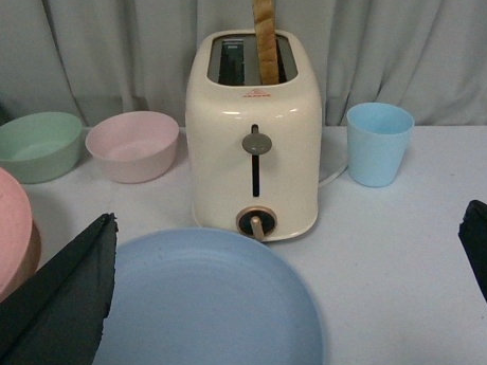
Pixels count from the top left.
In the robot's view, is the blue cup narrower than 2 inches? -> No
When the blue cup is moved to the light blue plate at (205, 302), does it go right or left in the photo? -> Left
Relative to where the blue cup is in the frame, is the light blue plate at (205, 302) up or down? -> Down
